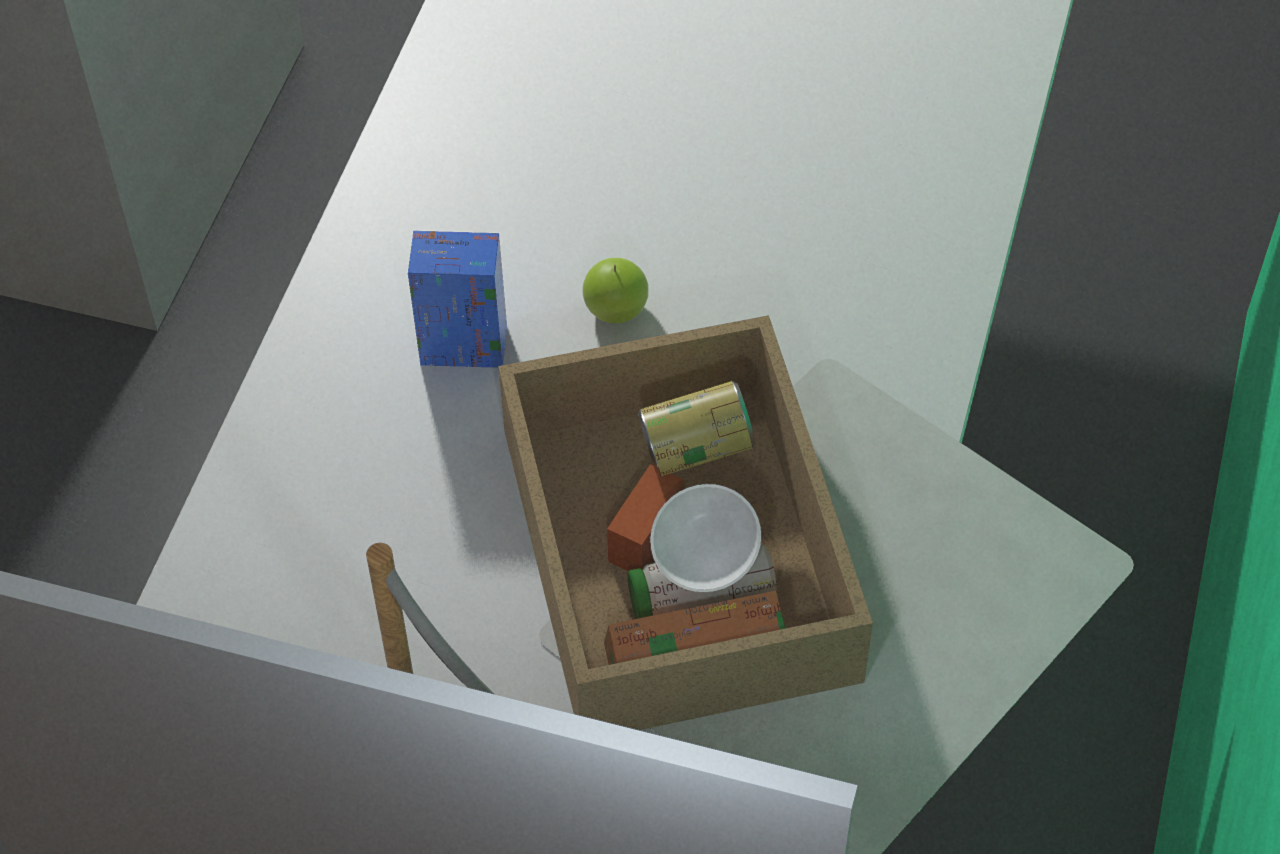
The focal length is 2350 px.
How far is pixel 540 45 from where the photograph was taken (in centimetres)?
297.1

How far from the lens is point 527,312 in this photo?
2720 mm

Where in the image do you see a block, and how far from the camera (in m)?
[639,520], 2.467 m

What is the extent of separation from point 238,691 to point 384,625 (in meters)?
0.28

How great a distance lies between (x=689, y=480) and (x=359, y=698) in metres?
0.80

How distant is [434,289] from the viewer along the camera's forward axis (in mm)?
2562

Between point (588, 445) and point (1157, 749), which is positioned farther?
point (1157, 749)

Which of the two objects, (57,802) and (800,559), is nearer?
(57,802)

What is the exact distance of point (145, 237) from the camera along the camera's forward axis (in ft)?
11.62

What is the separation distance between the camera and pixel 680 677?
2.33 m

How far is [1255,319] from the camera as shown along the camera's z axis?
348.1cm

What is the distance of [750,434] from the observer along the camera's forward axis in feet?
8.05

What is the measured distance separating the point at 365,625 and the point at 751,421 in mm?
488

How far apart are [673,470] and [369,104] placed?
5.473 ft

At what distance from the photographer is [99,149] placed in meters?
3.33

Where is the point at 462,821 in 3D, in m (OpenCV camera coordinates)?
(-0.148, 0.330, 1.965)

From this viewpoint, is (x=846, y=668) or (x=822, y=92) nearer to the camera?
(x=846, y=668)

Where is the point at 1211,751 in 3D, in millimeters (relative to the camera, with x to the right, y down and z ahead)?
(654, 371, 2690)
